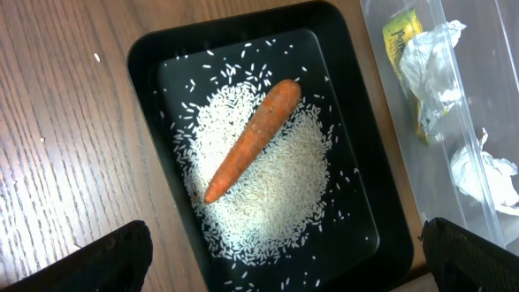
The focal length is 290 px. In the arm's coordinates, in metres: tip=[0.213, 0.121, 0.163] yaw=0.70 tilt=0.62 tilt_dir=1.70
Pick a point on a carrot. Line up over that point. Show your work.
Carrot: at (278, 106)
Where the gripper would land: (217, 182)
Offset right in the image ≈ 0.048 m
Offset up in the image ≈ 0.065 m
Image right, in the arm's axes = (cos(yaw), sin(yaw)) = (cos(0.70), sin(0.70)) = (0.765, 0.644)
Image up, in the arm's axes = (-sin(yaw), cos(yaw)) = (-0.644, 0.765)
Move = offset right × image right + offset up × image up = 0.048 × (0.765, 0.644) + 0.065 × (-0.644, 0.765) = (-0.005, 0.081) m
Target = tip + move = (0.213, 0.121) + (-0.005, 0.081) = (0.208, 0.202) m
Distance to move = √((-0.005)² + 0.081²) = 0.081 m
Lined up before moving (within 0.02 m)? 0.081 ≥ 0.02, so no
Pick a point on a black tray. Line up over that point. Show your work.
Black tray: at (356, 259)
Where the gripper would land: (217, 182)
Offset right in the image ≈ 0.147 m
Offset up in the image ≈ -0.087 m
Image right, in the arm's axes = (cos(yaw), sin(yaw)) = (cos(0.70), sin(0.70)) = (0.765, 0.644)
Image up, in the arm's axes = (-sin(yaw), cos(yaw)) = (-0.644, 0.765)
Move = offset right × image right + offset up × image up = 0.147 × (0.765, 0.644) + (-0.087) × (-0.644, 0.765) = (0.168, 0.028) m
Target = tip + move = (0.213, 0.121) + (0.168, 0.028) = (0.381, 0.149) m
Distance to move = √(0.168² + 0.028²) = 0.170 m
Lined up before moving (within 0.02 m)? 0.170 ≥ 0.02, so no
